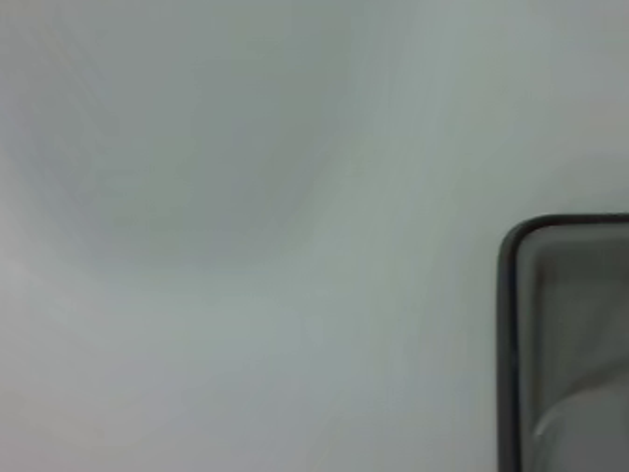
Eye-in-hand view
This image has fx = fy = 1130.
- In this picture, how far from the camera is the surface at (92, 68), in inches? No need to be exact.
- 8in
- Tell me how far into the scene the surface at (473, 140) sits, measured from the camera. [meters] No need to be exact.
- 0.22m
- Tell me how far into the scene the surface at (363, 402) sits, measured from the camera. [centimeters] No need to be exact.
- 22cm
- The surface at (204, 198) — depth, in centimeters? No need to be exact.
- 21cm
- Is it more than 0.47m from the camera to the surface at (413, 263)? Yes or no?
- no
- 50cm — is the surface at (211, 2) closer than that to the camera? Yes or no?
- yes
